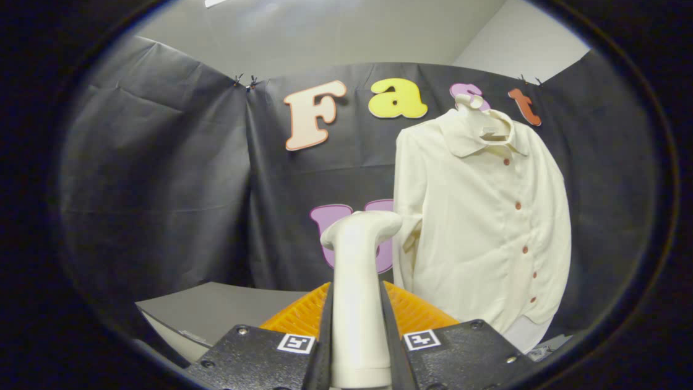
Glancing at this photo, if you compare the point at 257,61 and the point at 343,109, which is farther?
the point at 257,61

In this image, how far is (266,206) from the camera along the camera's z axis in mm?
700

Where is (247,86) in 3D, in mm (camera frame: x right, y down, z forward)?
(-517, -632, 801)

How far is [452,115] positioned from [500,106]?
0.70 metres

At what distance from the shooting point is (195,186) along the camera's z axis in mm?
500

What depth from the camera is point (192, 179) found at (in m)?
0.50

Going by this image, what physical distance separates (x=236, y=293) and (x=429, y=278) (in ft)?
1.41

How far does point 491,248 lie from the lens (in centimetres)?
27.0

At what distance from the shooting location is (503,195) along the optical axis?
293 millimetres

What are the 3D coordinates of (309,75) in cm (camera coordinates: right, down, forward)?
(-18.6, -65.1, 80.1)

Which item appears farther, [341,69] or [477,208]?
[341,69]

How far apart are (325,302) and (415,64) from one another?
112.2 cm

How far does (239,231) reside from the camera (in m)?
0.60

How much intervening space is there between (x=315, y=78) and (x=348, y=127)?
37.6cm

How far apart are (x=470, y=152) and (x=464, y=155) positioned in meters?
0.01

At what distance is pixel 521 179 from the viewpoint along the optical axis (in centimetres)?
29.7

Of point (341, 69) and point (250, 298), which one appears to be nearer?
point (250, 298)

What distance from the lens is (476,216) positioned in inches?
11.36

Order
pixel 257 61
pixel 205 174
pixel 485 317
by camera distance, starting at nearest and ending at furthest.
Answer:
pixel 485 317
pixel 205 174
pixel 257 61

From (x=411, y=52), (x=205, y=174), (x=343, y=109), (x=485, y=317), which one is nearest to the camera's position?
(x=485, y=317)

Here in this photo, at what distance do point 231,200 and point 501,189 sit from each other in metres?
0.72

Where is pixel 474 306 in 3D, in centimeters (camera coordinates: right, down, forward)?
(21.2, 21.7, 24.2)

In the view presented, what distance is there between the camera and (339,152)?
2.313 ft
